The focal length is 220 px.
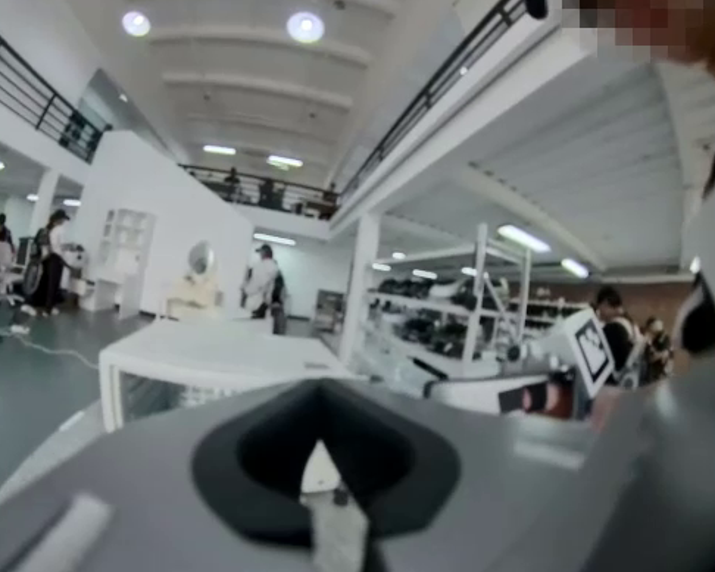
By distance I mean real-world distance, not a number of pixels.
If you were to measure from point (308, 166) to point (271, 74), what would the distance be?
3879 millimetres

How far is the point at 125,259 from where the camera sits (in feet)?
8.464

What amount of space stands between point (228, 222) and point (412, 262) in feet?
10.390

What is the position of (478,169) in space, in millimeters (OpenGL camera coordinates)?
(1356, 1217, -2141)

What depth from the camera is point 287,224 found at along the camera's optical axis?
4.995m

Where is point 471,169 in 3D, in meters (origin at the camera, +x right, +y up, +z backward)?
(1.252, 1.198, -2.117)

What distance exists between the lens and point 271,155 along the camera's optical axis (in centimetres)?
692.6

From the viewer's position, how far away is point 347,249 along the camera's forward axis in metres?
6.392

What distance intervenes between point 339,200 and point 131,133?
5.211 meters

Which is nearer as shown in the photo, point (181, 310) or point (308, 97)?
point (181, 310)

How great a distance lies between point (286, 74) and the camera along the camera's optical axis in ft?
12.641

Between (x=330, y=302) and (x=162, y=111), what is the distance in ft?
25.104

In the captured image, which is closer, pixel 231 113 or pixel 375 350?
pixel 375 350

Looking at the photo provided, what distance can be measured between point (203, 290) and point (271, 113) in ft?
18.483

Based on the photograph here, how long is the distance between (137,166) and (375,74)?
5217mm

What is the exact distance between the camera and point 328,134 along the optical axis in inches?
240.66

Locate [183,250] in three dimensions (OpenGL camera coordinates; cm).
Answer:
(-302.0, 59.4, -308.8)

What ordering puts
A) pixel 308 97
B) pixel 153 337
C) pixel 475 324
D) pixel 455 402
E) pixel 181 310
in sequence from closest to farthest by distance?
pixel 455 402
pixel 153 337
pixel 475 324
pixel 181 310
pixel 308 97

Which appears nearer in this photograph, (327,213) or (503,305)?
(503,305)

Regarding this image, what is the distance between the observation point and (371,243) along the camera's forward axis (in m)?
3.262

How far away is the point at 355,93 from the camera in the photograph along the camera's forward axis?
14.993 feet

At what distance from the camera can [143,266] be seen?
2.756 metres

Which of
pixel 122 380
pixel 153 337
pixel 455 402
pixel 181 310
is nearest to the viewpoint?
pixel 455 402
